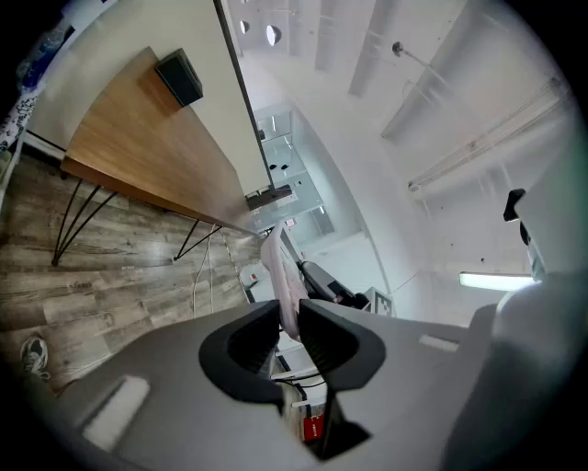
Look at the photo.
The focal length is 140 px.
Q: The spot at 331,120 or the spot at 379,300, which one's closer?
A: the spot at 379,300
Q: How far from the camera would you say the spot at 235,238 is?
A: 251.0 cm
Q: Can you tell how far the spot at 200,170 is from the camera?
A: 40.7 cm
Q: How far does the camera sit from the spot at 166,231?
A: 93.7 cm
